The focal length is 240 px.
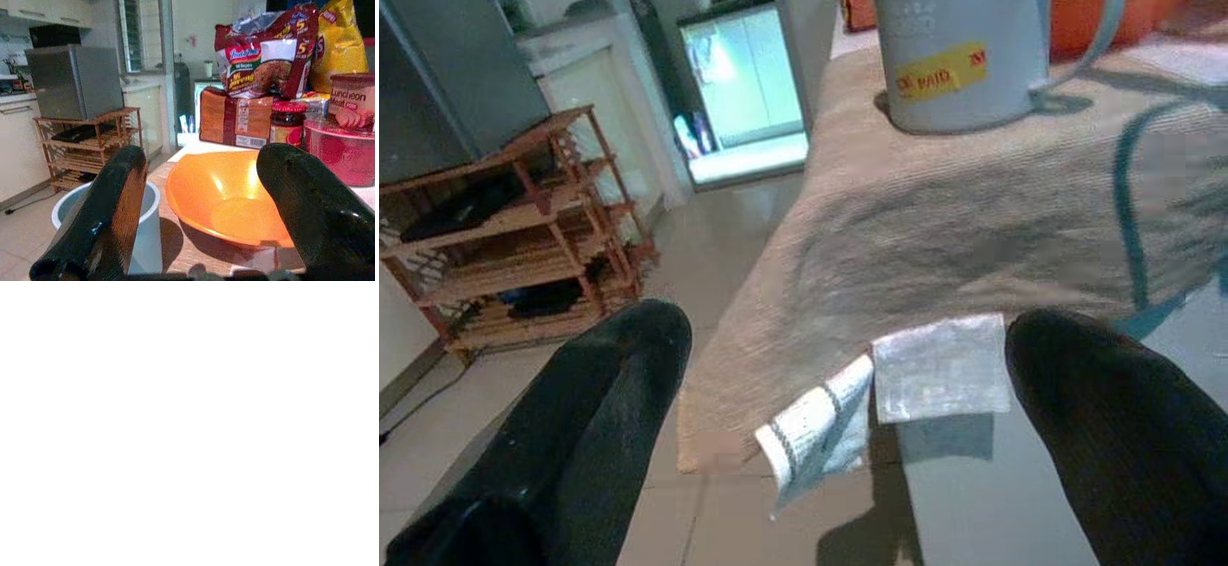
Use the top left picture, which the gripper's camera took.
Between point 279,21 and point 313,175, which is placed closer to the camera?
point 313,175

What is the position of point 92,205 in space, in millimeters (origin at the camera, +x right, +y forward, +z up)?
(-24, 61, -17)

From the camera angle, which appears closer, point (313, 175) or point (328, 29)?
point (313, 175)

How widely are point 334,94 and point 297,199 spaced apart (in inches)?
14.67

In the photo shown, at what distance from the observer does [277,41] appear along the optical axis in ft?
1.41

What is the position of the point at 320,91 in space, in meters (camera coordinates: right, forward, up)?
(0.263, 0.470, 0.094)

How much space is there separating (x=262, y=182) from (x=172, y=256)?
0.576ft

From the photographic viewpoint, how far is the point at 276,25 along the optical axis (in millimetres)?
452

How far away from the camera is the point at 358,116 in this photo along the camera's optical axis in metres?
0.33

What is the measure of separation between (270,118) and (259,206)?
0.23 metres

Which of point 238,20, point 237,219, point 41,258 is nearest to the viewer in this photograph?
point 41,258

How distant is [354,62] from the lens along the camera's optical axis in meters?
0.41

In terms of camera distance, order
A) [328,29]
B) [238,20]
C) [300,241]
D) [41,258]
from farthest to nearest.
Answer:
[238,20] → [328,29] → [300,241] → [41,258]

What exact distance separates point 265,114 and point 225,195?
0.755 ft

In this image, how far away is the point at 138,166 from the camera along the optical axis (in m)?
0.09

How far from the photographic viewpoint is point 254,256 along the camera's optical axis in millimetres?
235

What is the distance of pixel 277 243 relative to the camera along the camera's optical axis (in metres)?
0.18

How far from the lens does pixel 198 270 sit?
223 mm

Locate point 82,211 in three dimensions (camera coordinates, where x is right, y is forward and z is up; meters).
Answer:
(-0.026, 0.059, -0.018)

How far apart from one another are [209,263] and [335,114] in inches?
11.95

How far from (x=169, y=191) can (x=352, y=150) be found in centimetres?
26.9

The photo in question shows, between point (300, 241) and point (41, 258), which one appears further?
point (300, 241)

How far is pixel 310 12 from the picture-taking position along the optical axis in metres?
0.42
